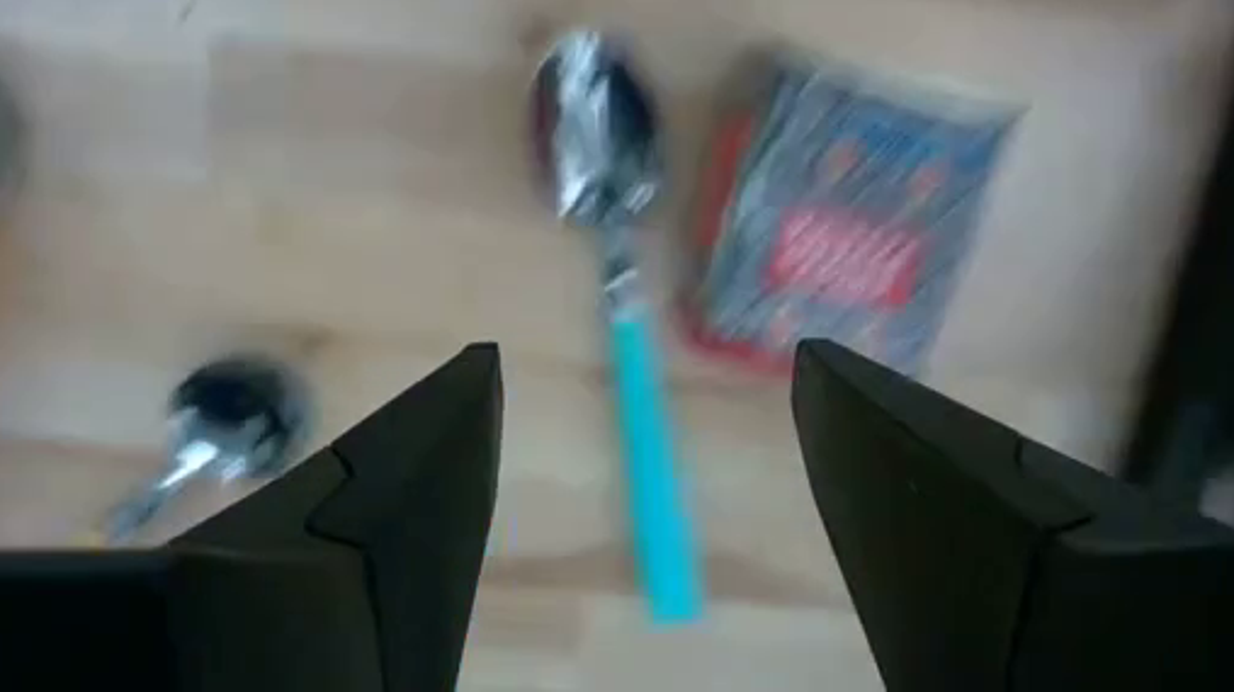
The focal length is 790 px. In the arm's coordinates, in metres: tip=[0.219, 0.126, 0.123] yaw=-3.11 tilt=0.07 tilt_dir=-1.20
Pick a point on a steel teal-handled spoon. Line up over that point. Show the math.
Steel teal-handled spoon: pixel (598, 132)
Where the gripper would land: (638, 192)
Error right in the image ≈ -0.011 m
Error up in the image ≈ 0.019 m
Image right, in the arm's axes = (cos(yaw), sin(yaw)) = (cos(-3.11), sin(-3.11)) = (-1.000, -0.032)
Image up, in the arm's axes = (-sin(yaw), cos(yaw)) = (0.032, -1.000)
Move = error right × image right + error up × image up = -0.011 × (-1.000, -0.032) + 0.019 × (0.032, -1.000) = (0.012, -0.019) m
Target = tip + move = (0.219, 0.126) + (0.012, -0.019) = (0.231, 0.107) m
Length of the move = √(0.012² + (-0.019)²) = 0.022 m
Lined up to begin with (within 0.02 m)? 0.022 ≥ 0.02, so no
